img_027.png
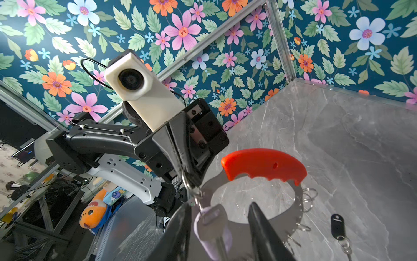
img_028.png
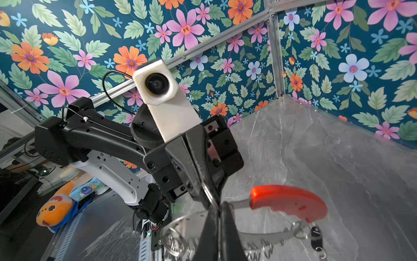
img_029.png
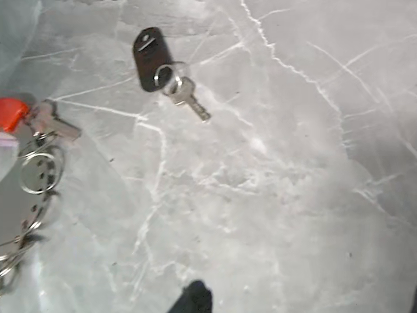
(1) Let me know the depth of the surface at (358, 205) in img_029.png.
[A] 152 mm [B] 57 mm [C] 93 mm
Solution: [A]
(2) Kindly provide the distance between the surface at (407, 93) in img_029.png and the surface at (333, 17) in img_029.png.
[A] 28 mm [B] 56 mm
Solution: [B]
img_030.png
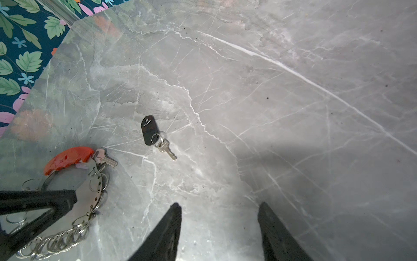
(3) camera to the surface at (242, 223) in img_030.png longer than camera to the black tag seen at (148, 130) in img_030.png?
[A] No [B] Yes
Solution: [A]
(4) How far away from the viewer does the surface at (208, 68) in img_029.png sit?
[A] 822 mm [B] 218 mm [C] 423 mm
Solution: [B]
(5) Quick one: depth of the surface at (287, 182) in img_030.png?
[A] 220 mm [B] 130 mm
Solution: [B]
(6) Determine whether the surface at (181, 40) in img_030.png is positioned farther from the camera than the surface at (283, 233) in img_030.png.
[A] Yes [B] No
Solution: [A]
